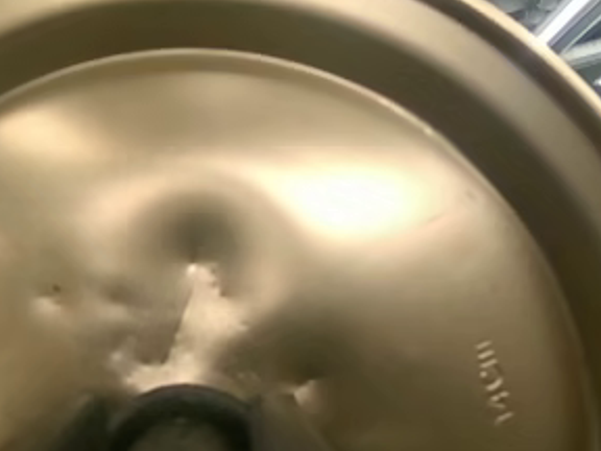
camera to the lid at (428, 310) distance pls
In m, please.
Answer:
0.150 metres
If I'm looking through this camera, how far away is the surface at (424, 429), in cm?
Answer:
14.9 centimetres
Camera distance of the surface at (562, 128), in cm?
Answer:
14.9 centimetres
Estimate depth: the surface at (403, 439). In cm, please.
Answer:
14.9 centimetres
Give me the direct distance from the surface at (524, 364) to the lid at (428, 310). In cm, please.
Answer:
2.1 centimetres
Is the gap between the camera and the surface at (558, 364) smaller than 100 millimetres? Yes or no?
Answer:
no
